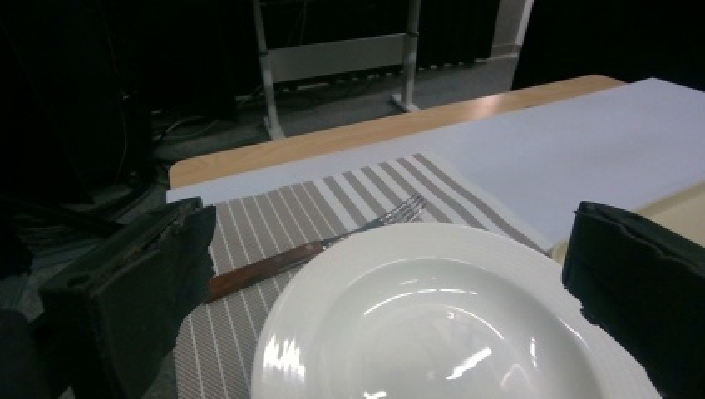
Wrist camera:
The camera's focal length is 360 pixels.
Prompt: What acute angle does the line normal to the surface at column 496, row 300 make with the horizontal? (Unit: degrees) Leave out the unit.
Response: 50

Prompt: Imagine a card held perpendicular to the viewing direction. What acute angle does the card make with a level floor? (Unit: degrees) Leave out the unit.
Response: 52

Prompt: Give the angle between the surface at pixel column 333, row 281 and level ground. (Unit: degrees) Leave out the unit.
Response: 22

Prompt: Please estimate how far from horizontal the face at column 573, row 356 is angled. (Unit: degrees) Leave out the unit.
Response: 46

